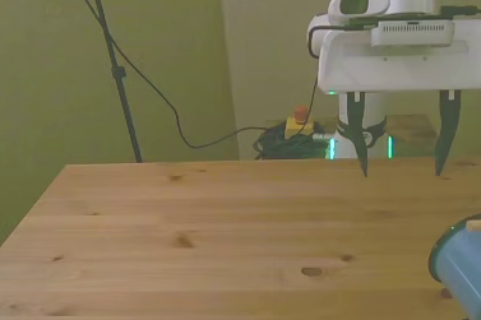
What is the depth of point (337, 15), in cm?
56.6
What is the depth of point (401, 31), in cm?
56.4
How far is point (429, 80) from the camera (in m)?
0.58
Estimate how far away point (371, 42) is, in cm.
58.2
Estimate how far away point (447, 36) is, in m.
0.57
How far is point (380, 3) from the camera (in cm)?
55.5
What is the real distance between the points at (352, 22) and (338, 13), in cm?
1.9
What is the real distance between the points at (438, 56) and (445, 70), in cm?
1.8
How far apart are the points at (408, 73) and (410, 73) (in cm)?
0.1
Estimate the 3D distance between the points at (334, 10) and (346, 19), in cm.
1.6
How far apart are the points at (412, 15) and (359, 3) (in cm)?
6.1
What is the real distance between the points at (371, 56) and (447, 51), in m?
0.09
